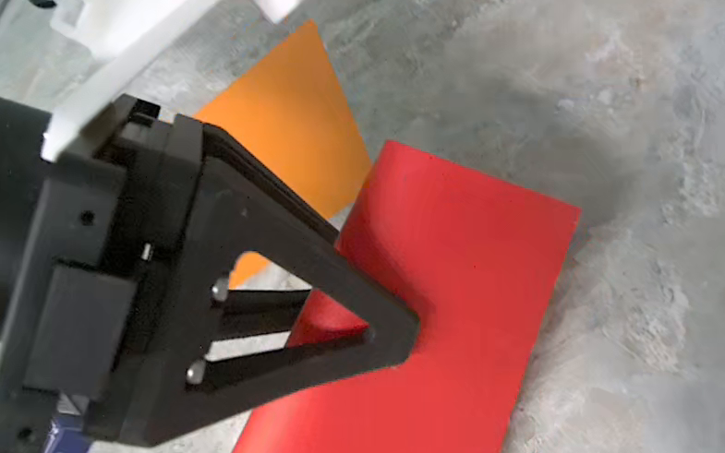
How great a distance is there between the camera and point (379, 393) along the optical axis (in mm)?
190

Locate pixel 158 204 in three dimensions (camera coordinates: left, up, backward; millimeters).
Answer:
(46, 5, -146)

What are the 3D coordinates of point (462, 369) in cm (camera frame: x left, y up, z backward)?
(-3.2, -4.1, -19.7)

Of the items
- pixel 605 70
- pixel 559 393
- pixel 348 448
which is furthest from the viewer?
pixel 605 70

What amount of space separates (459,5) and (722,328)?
6.78 inches

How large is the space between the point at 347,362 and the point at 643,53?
0.160 metres

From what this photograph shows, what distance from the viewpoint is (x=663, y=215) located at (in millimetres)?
212

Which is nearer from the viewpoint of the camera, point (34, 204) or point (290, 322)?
point (34, 204)

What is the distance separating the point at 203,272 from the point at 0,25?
566 mm

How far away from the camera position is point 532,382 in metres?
0.219

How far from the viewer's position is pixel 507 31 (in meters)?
0.268

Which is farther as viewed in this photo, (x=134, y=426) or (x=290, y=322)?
(x=290, y=322)

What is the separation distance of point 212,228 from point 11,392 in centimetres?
5.1

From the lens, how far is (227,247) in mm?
152

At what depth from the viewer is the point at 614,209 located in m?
0.221

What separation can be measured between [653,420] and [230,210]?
0.473 ft

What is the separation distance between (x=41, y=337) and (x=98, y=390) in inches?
0.68

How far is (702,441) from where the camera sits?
7.42 inches

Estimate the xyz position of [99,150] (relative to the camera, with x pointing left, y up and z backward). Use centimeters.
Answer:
(5.9, 1.7, -14.4)

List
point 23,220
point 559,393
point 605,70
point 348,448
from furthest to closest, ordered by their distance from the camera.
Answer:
point 605,70, point 559,393, point 348,448, point 23,220

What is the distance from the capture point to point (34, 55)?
532 mm

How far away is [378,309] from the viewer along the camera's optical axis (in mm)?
175
